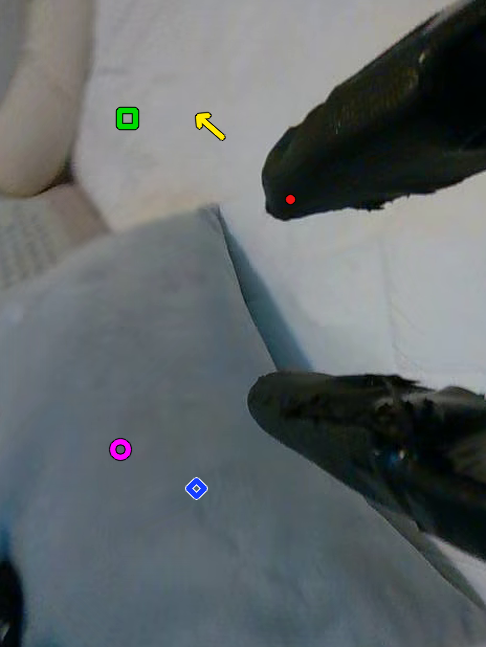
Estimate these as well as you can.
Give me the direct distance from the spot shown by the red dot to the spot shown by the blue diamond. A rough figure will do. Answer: 178mm
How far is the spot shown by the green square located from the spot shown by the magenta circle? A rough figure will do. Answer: 568mm
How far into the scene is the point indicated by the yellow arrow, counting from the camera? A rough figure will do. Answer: 467mm
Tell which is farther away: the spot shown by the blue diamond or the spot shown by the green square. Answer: The spot shown by the green square
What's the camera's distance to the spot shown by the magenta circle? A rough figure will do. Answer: 239mm
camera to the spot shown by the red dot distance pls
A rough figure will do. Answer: 89mm
